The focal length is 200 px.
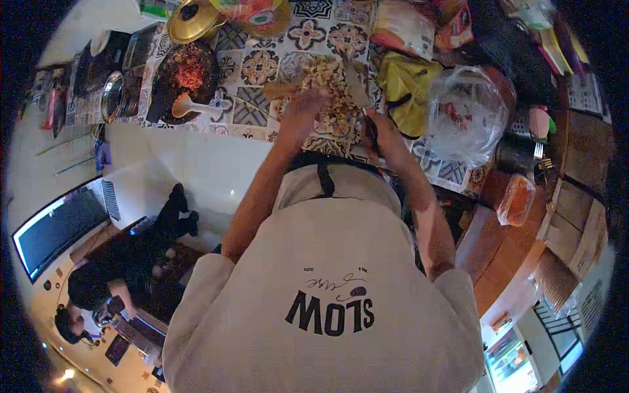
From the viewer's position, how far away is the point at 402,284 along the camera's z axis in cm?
24.2

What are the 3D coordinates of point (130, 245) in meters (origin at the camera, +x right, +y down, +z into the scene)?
(-1.625, 0.397, 1.189)

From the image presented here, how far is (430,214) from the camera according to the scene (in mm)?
337

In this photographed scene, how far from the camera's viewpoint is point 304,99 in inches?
15.91

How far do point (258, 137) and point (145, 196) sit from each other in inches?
58.46

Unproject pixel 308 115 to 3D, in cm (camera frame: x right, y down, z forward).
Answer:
(-1.2, -19.4, 43.2)

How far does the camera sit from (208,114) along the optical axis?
44.6 centimetres

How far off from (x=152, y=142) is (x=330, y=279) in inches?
70.85

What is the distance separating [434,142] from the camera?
0.427 meters

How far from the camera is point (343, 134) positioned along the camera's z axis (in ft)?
1.469

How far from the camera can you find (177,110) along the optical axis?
1.270 ft

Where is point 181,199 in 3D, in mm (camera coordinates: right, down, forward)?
(-1110, -12, 1430)

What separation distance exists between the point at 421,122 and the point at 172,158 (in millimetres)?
1684

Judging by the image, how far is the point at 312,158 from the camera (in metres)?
0.475

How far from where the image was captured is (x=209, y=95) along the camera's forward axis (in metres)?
0.404
